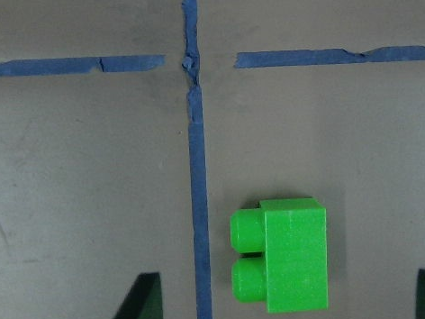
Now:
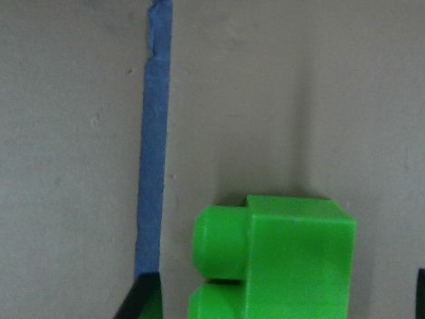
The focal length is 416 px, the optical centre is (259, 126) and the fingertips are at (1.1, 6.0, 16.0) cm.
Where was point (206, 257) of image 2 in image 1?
[240, 240]
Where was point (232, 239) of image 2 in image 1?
[254, 228]
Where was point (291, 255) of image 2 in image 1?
[289, 233]
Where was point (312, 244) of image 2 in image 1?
[302, 225]
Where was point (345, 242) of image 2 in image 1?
[321, 221]
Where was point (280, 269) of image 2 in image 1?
[284, 242]
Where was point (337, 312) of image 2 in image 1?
[321, 263]
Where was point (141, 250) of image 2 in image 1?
[197, 242]
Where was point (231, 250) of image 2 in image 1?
[254, 235]
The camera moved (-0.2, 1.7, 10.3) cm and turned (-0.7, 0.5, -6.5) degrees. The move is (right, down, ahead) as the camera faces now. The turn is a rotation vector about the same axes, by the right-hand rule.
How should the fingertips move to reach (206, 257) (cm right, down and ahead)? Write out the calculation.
Same point in image 1: (240, 240)
Lens distortion: small
With the camera's turn undone = (240, 240) rotated by (0.7, -0.5, 6.5) degrees = (224, 232)
Disparity in y = 232 - 257 = -25 px
Pixels from centre = 232 - 126 = 106 px
Depth = (focal length * move down - pixels from centre * move ahead) / disparity = (416 * 1.7 - 106 * 10.3) / (-25) = (707.2 - 1091.8) / (-25) = -384.6 / (-25) = 15.4 cm
Right of the camera = (x - centre x) * depth / focal length = (206 - 259) * 15.4 / 416 = -2.0 cm
Down from the camera = (y - centre y) * depth / focal length = (257 - 126) * 15.4 / 416 = 4.8 cm
From the fingertips = (right, down, depth) - fingertips = (-2.0, 4.8, 15.4) - (1.1, 6.0, 16.0) = (-3.1, -1.2, -0.6) cm
Between the fingers? maybe
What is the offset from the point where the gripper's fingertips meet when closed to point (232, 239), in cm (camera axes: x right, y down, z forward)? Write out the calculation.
Same point in image 1: (254, 228)
Lens distortion: small, but there's too little parallax to triangulate reliably
Depth by eye ~ 15.1 cm
Right of the camera = (x - centre x) * depth / focal length = (232 - 259) * 15.1 / 416 = -1.0 cm
Down from the camera = (y - centre y) * depth / focal length = (239 - 126) * 15.1 / 416 = 4.1 cm
From the fingertips = (right, down, depth) - fingertips = (-1.0, 4.1, 15.1) - (1.1, 6.0, 16.0) = (-2.1, -1.9, -0.9) cm
Between the fingers? no
